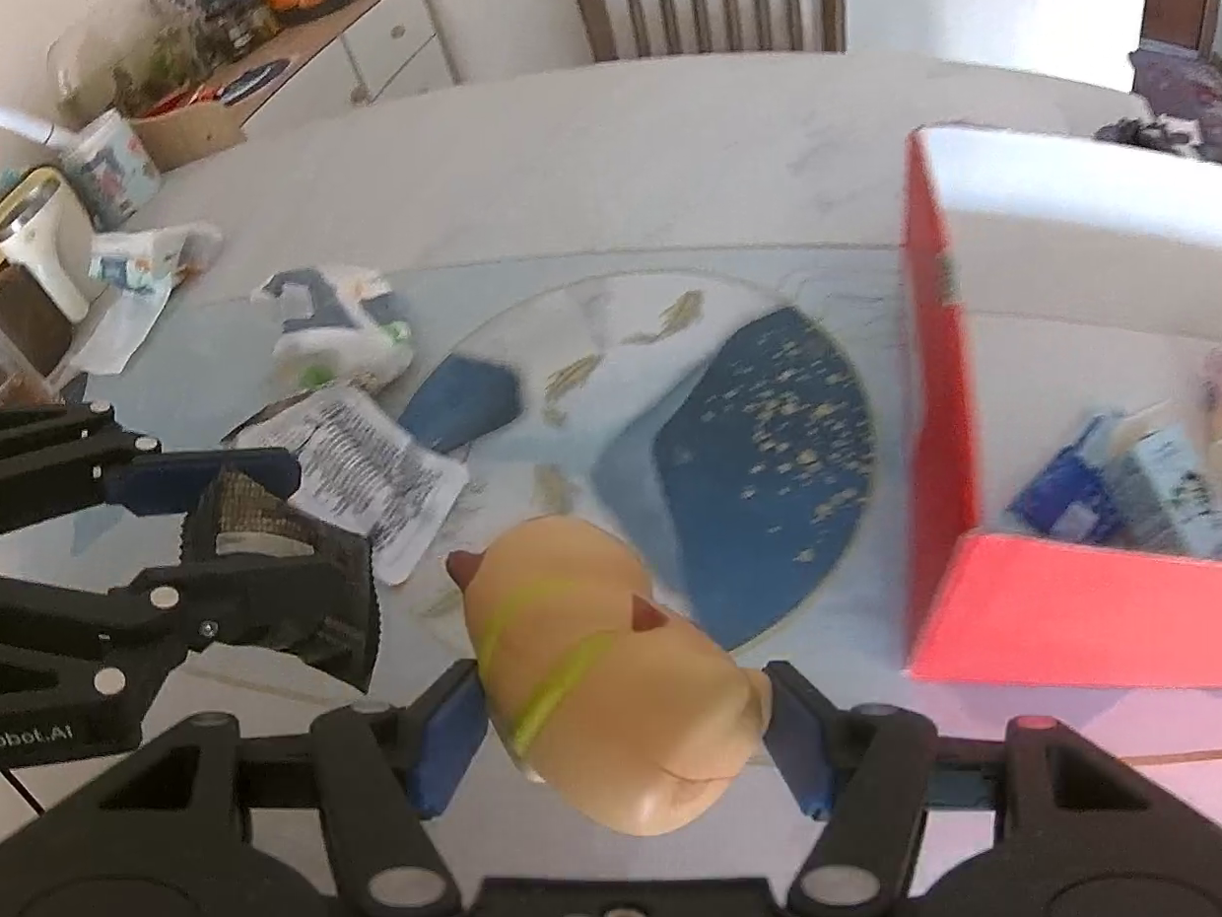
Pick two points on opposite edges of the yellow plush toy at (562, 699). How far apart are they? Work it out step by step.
Real size: about 3.7 cm
Edge pixels: (512, 752), (654, 602)
Apparent size = sqrt((654 - 512)^2 + (752 - 602)^2) = 207 px
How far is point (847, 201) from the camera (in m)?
0.424
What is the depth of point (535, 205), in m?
0.481
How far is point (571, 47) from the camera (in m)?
1.163
